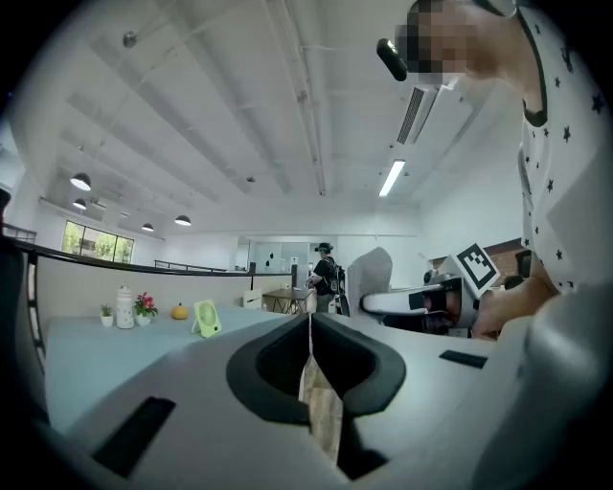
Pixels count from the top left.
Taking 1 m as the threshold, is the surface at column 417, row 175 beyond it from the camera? Yes.
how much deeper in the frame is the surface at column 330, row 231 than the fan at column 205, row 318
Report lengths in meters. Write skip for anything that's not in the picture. Approximately 3.70 m.
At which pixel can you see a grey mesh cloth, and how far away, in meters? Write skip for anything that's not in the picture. skip
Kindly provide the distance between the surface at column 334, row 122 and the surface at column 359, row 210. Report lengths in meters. About 2.60 m, straight-line.
